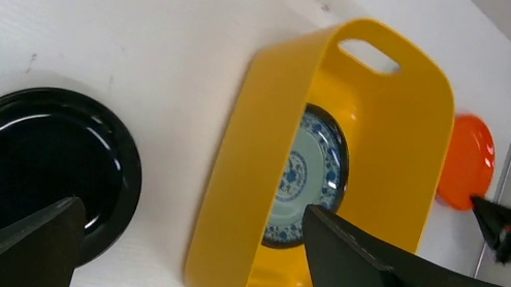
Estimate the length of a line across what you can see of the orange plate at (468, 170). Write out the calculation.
Real size ≈ 14.5 cm
Edges: (458, 208), (480, 120)
Apparent size = √((480 − 458)² + (208 − 120)²) = 91 px
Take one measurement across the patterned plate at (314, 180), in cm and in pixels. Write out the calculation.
Real size ≈ 14.0 cm
Edges: (292, 246), (334, 121)
Apparent size = √((334 − 292)² + (246 − 121)²) = 132 px
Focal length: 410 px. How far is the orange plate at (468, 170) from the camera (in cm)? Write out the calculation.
Distance from the camera = focal length × real size / apparent size = 410 × 14.5 / 91 = 65.3 cm
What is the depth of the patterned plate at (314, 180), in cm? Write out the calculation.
Distance from the camera = focal length × real size / apparent size = 410 × 14.0 / 132 = 43.5 cm
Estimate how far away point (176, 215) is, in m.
0.398
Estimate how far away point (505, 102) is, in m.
0.696
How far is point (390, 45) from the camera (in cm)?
37.0
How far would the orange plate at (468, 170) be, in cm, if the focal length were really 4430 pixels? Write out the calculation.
Distance from the camera = focal length × real size / apparent size = 4430 × 14.5 / 91 = 705.9 cm
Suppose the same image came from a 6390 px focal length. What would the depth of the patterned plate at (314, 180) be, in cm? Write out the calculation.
Distance from the camera = focal length × real size / apparent size = 6390 × 14.0 / 132 = 677.7 cm
